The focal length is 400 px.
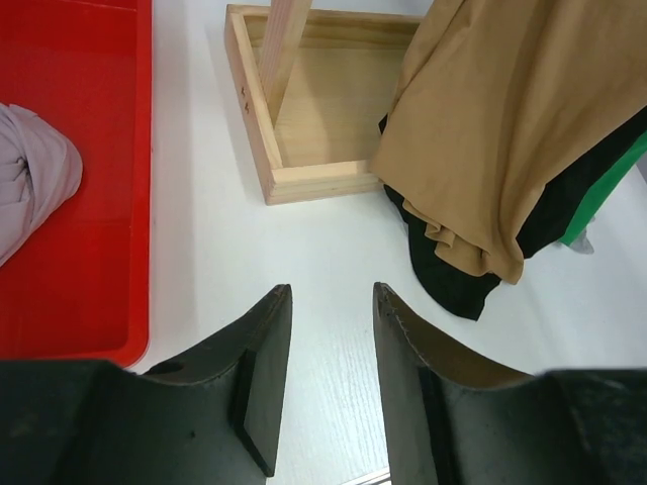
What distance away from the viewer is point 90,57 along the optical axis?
0.429 meters

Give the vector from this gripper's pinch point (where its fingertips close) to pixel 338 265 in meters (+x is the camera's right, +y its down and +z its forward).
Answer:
(0.009, 0.005, 0.279)

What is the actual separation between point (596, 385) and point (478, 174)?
446 mm

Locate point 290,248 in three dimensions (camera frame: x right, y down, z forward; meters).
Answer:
(-0.040, 0.005, 0.419)

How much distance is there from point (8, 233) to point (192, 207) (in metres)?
0.151

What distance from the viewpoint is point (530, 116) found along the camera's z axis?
0.396 metres

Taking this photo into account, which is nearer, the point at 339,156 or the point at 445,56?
the point at 445,56

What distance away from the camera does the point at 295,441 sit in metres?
0.352

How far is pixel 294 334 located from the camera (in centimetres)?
38.7

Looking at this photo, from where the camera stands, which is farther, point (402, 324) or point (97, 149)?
point (97, 149)

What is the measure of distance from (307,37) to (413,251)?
31.0cm

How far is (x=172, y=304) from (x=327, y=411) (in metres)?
0.175

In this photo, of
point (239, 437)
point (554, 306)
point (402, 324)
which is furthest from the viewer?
point (554, 306)

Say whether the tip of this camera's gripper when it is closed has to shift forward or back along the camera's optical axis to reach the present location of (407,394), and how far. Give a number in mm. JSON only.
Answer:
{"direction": "back", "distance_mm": 71}

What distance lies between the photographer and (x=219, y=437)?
0.061 meters

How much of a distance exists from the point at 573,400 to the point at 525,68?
43.1 centimetres

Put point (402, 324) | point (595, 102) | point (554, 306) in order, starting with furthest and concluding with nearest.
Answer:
point (554, 306) > point (595, 102) > point (402, 324)

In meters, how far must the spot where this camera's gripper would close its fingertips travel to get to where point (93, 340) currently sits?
0.278

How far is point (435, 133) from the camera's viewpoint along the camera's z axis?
415 millimetres

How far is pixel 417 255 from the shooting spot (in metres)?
0.456

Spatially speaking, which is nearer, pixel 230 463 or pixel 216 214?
pixel 230 463

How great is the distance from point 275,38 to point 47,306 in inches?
12.19

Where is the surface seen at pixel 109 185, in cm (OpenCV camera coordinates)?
(-21.4, -5.7, 38.4)

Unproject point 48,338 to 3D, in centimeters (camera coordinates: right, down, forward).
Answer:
(-23.2, 7.9, 32.3)

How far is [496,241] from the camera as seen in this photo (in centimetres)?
45.7

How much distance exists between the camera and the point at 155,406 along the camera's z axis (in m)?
0.045

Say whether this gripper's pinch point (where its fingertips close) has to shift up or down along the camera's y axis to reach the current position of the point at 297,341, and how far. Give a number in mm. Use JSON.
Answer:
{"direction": "down", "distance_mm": 76}
